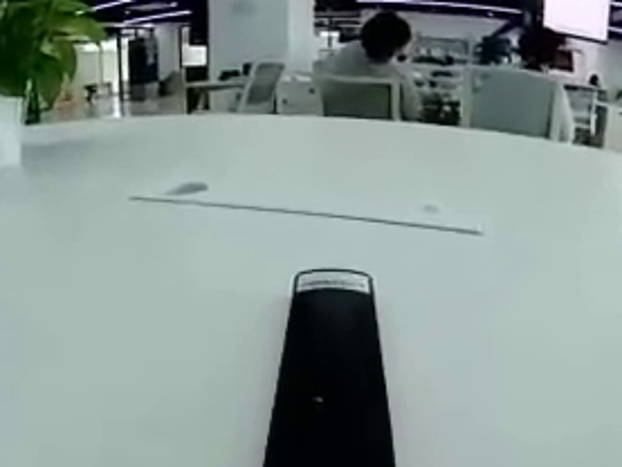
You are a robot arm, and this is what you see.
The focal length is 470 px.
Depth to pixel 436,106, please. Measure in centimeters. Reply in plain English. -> Seen from the camera, pixel 436,106 lies at a depth of 278cm.
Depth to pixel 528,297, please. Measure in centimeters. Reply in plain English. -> Seen from the camera, pixel 528,297 lies at a depth of 23cm.
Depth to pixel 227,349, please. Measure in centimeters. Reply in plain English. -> Seen from the camera, pixel 227,349 lies at a depth of 19cm.
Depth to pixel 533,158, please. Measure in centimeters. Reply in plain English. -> Seen from the camera, pixel 533,158 lies at a depth of 61cm.
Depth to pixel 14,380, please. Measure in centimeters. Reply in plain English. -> Seen from the camera, pixel 14,380 lies at a depth of 16cm.
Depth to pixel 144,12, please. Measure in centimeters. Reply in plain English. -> Seen from the camera, pixel 144,12 lies at a depth of 558cm.
